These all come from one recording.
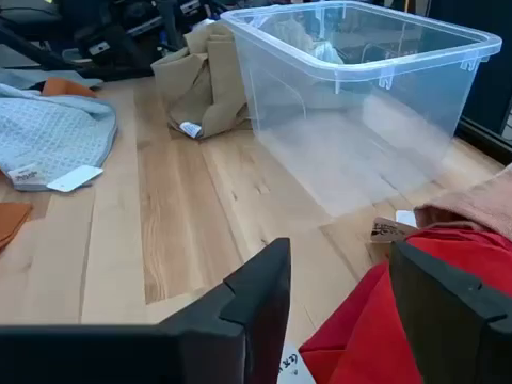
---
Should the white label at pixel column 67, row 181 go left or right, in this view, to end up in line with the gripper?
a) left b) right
b
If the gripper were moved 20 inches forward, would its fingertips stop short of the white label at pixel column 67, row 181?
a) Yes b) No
b
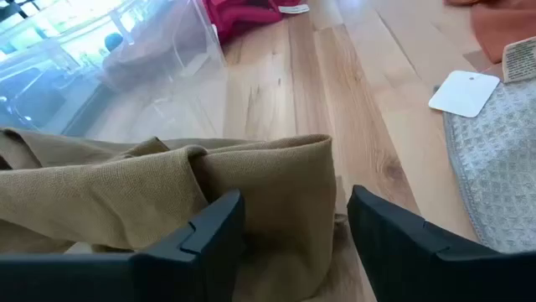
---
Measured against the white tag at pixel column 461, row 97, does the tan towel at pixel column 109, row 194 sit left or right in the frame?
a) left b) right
a
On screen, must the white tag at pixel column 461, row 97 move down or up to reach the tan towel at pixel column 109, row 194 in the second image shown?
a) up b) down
b
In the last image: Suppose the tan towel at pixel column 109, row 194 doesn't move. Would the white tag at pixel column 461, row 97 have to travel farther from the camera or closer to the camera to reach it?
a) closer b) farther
a
